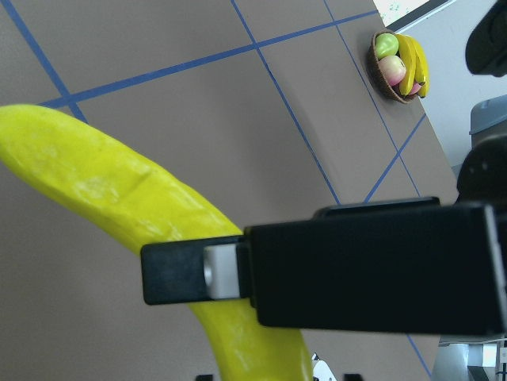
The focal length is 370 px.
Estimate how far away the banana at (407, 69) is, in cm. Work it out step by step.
True span ~ 16.5 cm
Edge pixels: (405, 36), (409, 92)
Apparent span = sqrt((409 - 405)**2 + (92 - 36)**2) = 56 px
Depth = focal length * true span / apparent span = 370 * 16.5 / 56 = 109.0 cm
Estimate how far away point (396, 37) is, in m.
1.083
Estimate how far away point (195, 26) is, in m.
0.588
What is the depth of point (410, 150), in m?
1.124
